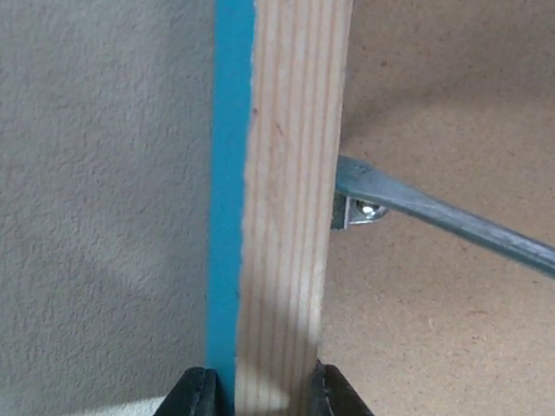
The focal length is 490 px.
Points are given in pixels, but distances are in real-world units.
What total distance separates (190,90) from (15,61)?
2.7 cm

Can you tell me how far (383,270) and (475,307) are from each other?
32 mm

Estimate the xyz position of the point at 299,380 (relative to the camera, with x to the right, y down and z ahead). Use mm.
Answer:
(4, 30, 84)

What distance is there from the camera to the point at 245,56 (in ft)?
0.231

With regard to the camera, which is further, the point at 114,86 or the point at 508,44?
the point at 508,44

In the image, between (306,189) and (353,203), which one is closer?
(306,189)

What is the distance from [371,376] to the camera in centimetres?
11.5

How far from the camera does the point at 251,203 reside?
7.3cm

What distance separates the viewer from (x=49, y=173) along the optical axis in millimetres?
78

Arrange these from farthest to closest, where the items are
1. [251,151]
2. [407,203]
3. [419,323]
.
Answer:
[419,323]
[407,203]
[251,151]

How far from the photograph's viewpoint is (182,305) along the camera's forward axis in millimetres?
94

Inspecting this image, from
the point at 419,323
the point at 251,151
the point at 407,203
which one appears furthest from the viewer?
the point at 419,323

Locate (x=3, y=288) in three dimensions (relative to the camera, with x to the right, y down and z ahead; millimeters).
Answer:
(-47, 14, 81)

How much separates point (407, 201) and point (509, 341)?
6.6 centimetres

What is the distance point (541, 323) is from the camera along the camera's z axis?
0.447 feet

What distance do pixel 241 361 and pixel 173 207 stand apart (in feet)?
0.097

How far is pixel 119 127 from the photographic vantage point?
0.264 ft

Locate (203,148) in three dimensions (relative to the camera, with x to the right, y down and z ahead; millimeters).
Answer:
(-13, -10, 87)

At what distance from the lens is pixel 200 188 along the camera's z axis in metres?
0.088

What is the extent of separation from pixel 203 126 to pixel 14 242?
3.8 centimetres

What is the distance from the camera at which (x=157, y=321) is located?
0.093 metres

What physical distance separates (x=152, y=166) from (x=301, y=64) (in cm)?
3.2

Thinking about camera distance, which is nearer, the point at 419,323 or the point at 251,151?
the point at 251,151
